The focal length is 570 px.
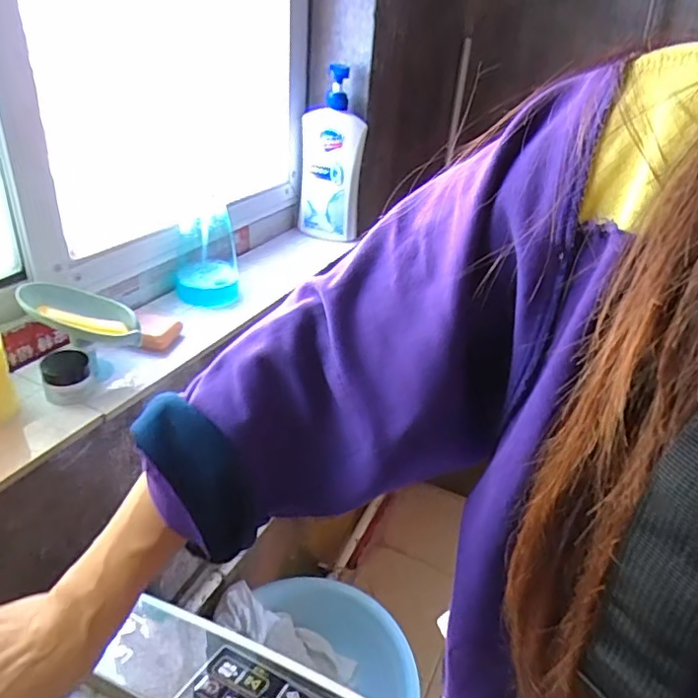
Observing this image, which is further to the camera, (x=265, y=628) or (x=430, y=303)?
(x=265, y=628)

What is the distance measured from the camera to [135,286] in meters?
0.697

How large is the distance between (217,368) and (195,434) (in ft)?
0.143

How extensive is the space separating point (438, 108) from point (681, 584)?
46.59 inches

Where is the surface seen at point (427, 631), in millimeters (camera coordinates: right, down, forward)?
(198, 714, 1435)

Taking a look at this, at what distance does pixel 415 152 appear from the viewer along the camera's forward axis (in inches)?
45.92

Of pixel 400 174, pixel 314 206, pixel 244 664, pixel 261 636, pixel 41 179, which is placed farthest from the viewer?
pixel 400 174

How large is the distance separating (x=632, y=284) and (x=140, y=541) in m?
0.303

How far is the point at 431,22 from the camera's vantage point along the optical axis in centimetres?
105.4

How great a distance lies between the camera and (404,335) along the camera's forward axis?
0.281m

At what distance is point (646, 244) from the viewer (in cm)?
18.0

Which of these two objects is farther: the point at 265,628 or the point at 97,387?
the point at 265,628

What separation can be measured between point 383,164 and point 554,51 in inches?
17.46

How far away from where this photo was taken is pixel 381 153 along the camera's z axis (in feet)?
3.338

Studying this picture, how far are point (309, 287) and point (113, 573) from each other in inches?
8.15

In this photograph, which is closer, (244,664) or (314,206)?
(244,664)

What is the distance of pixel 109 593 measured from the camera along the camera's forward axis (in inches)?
13.35

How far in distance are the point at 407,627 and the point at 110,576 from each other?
4.191 feet

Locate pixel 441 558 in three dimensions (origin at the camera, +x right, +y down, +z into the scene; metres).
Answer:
(0.240, 0.545, 1.479)

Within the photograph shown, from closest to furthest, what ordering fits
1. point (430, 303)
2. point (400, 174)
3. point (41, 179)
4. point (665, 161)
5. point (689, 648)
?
point (689, 648), point (665, 161), point (430, 303), point (41, 179), point (400, 174)

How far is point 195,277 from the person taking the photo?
725 millimetres

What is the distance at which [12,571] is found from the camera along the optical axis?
514mm

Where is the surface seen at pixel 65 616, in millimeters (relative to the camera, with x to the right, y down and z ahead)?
(-168, 158, 336)
